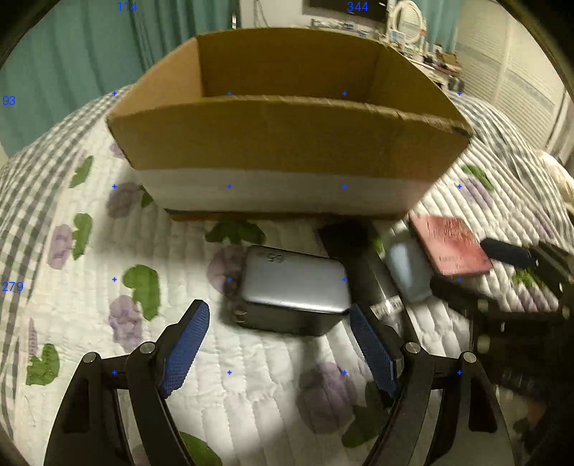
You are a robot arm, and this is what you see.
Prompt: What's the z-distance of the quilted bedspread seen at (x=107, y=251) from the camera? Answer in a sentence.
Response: From where the picture was taken, the quilted bedspread seen at (x=107, y=251) is about 14 centimetres away.

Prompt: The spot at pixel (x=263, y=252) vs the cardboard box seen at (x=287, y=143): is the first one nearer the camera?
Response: No

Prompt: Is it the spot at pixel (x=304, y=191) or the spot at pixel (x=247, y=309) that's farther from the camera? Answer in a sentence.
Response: Of the spot at pixel (x=304, y=191) and the spot at pixel (x=247, y=309), the one farther from the camera is the spot at pixel (x=304, y=191).

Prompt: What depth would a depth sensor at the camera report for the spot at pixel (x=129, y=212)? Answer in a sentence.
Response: In this image, the depth of the spot at pixel (x=129, y=212) is roughly 16 centimetres.

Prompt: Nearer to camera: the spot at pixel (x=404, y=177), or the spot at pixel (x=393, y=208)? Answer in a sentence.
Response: Of the spot at pixel (x=404, y=177) and the spot at pixel (x=393, y=208), the lower depth value goes to the spot at pixel (x=404, y=177).

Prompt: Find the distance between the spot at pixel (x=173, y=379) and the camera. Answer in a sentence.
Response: The spot at pixel (x=173, y=379) is at a depth of 6 centimetres.

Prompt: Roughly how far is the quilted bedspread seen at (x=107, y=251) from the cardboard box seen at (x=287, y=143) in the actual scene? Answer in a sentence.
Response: Going straight from the quilted bedspread seen at (x=107, y=251) to the cardboard box seen at (x=287, y=143) covers 16 centimetres.

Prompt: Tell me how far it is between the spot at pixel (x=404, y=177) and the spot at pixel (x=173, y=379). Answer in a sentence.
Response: A straight line from the spot at pixel (x=404, y=177) to the spot at pixel (x=173, y=379) would be 16 centimetres long.

